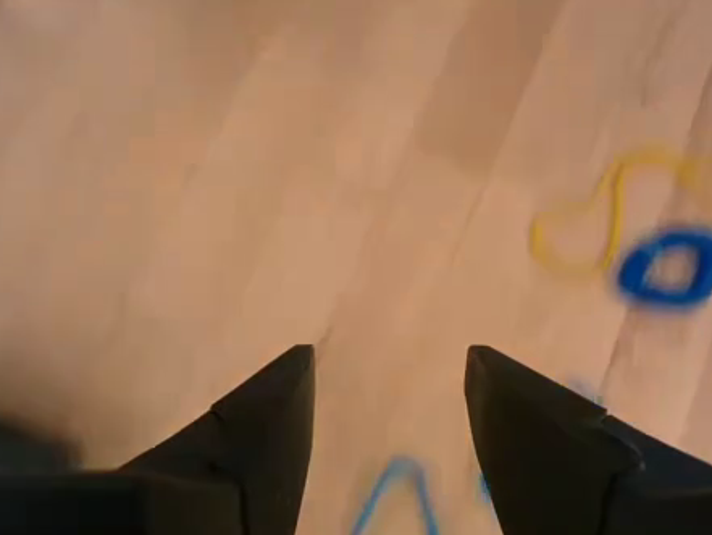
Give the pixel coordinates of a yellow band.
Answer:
(594, 225)

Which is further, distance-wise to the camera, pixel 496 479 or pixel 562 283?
pixel 562 283

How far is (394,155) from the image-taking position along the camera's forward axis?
282 millimetres

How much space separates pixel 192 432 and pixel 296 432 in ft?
0.067

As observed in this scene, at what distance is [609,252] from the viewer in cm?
28.1

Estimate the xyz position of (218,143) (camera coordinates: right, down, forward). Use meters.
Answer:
(-0.073, -0.066, 0.275)

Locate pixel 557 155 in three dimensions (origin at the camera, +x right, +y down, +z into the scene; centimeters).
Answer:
(11.0, -6.1, 29.0)

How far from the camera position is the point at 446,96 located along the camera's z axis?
11.45 inches

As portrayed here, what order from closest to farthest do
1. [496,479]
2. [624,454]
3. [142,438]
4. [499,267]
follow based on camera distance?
[624,454]
[496,479]
[142,438]
[499,267]

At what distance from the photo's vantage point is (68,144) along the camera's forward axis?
268 mm

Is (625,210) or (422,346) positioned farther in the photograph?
(625,210)

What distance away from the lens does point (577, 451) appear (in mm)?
65

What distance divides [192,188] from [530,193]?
0.179m

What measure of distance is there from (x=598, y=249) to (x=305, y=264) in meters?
0.155

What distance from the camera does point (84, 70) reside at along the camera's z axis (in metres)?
0.277

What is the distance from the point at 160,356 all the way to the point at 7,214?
108mm

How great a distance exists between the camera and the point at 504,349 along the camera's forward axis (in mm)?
267

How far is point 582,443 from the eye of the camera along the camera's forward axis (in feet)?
0.216
